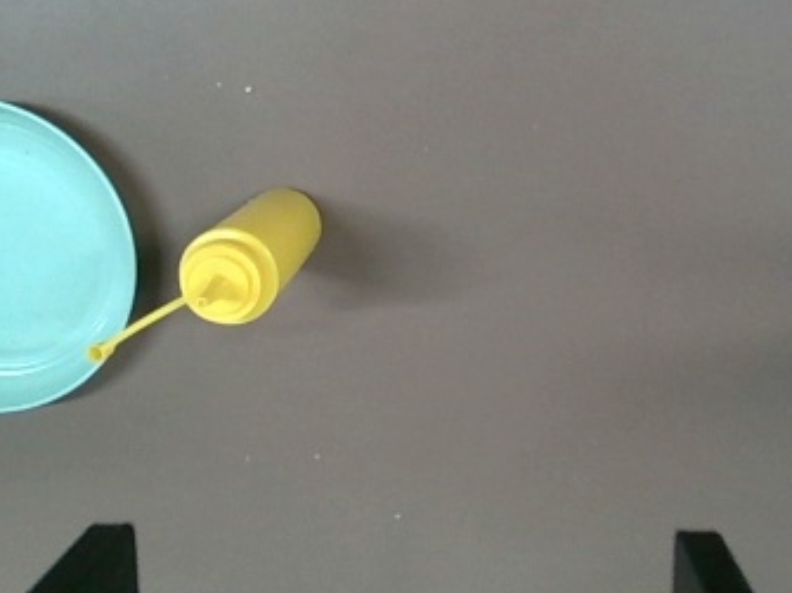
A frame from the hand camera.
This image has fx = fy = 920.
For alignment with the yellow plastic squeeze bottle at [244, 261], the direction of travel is left.
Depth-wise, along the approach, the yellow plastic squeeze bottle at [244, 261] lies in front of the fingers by 26.1 centimeters.
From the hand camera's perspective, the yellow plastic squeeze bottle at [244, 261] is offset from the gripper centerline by 1.0 centimeters up.
